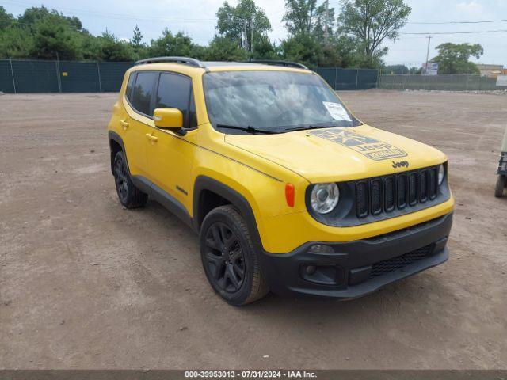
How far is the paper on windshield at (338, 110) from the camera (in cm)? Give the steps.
Opposite edges: (323, 101), (351, 120)
Real size ~ 34.6 cm
Size in the image = sqrt((351 - 323)**2 + (120 - 101)**2) = 34 px
Focal length ~ 420 px
Distance from the camera = focal length * real size / size in the image = 420 * 34.6 / 34 = 427.4 cm
